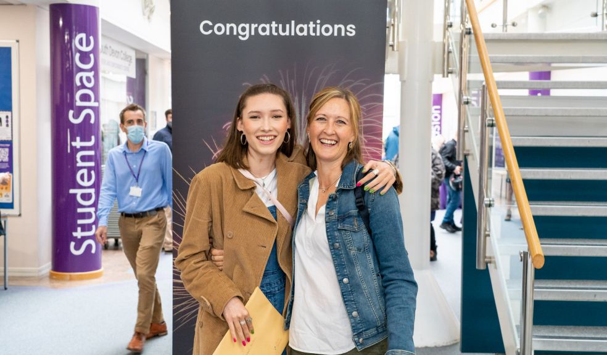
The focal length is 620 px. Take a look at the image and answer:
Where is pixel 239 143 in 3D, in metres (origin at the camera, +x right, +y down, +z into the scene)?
(-0.22, -0.12, 2.13)

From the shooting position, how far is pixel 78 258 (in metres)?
6.61

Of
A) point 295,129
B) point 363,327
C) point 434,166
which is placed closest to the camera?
point 363,327

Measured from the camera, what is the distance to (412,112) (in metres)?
5.12

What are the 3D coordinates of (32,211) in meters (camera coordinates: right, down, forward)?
(-2.94, 0.37, 6.73)

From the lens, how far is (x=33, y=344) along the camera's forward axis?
4.71 metres

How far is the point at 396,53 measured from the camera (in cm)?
518

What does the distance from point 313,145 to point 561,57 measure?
11.9 feet

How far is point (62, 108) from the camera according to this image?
6.46 m

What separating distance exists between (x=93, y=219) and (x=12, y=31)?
85.8 inches

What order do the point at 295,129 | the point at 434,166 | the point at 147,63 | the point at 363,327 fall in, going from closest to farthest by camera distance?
1. the point at 363,327
2. the point at 295,129
3. the point at 434,166
4. the point at 147,63

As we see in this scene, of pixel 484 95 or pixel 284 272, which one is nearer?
pixel 284 272

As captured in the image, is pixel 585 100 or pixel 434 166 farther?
pixel 434 166

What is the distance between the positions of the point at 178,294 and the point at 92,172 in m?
3.43

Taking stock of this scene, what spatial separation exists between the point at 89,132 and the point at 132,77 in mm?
4777

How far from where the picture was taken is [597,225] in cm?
432

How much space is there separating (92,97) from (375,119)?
403cm

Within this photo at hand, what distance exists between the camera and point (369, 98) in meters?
3.50

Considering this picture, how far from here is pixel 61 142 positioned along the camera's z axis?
6496 mm

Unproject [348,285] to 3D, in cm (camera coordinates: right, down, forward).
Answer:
(13, 32, 184)

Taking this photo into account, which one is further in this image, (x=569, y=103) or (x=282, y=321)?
(x=569, y=103)

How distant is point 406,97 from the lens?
5.11m

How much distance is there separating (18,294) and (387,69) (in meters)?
4.15
